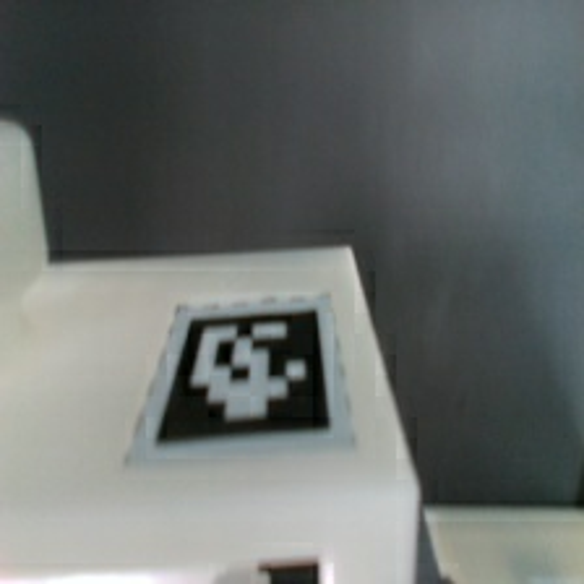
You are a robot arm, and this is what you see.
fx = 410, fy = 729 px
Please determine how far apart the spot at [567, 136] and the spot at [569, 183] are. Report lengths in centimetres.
1.1 centimetres
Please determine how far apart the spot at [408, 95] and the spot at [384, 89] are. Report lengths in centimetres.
0.9 centimetres
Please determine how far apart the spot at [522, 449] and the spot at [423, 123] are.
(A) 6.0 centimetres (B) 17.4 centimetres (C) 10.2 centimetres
C
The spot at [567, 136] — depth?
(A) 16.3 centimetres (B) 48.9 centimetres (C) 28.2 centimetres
A
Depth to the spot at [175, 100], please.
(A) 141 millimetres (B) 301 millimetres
A
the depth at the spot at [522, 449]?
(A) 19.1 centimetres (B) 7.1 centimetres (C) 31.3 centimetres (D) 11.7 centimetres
A
